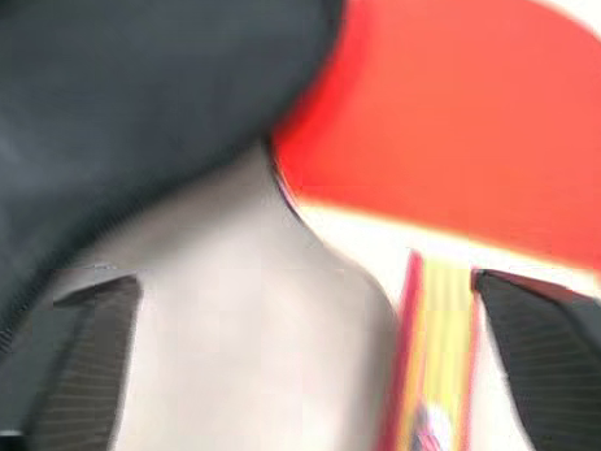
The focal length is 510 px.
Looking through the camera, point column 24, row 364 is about 6.3 centimeters away.
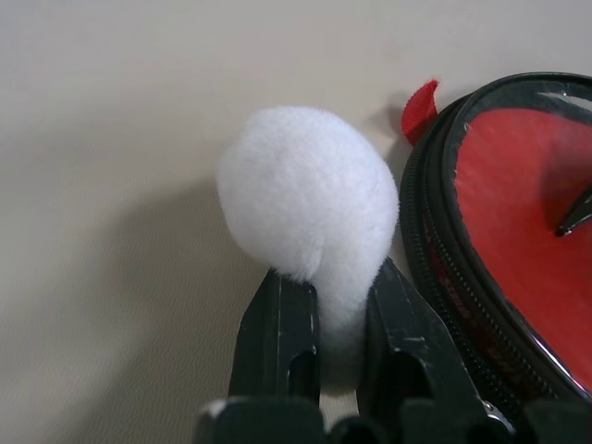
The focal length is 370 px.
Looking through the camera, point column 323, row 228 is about 6.7 centimeters away.
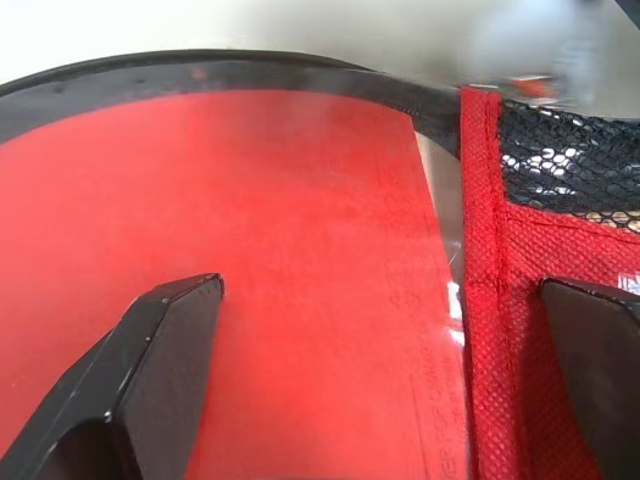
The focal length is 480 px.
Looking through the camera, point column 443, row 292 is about 10.7 centimeters away.
